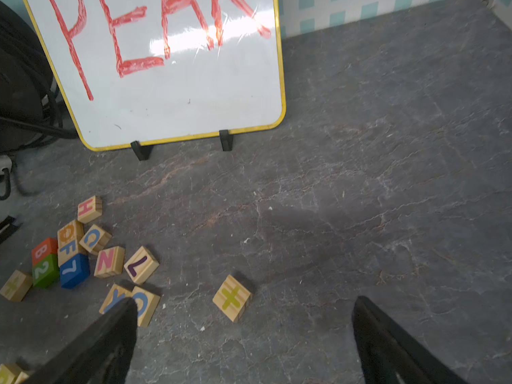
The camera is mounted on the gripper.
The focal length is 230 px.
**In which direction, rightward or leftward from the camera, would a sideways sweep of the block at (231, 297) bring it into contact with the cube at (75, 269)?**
leftward

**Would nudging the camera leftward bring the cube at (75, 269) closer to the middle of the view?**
yes

